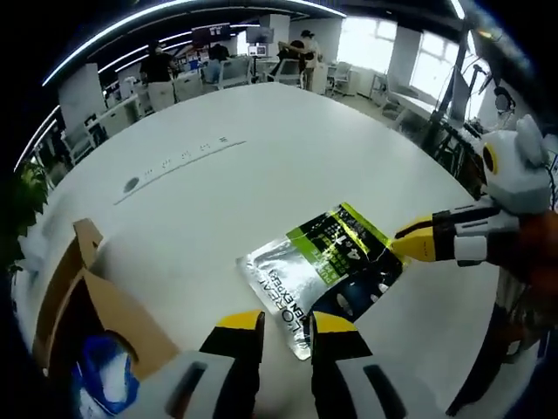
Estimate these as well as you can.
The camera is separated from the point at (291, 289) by 17.4 centimeters.
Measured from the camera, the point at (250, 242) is 20.3 centimeters away.
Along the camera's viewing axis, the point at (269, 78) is 191.1 centimeters out.
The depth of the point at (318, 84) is 259.5 centimeters.
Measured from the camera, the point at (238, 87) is 66.4 centimeters away.
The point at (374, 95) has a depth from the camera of 289.2 centimeters.
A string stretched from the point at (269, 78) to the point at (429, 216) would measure 271.0 centimeters.
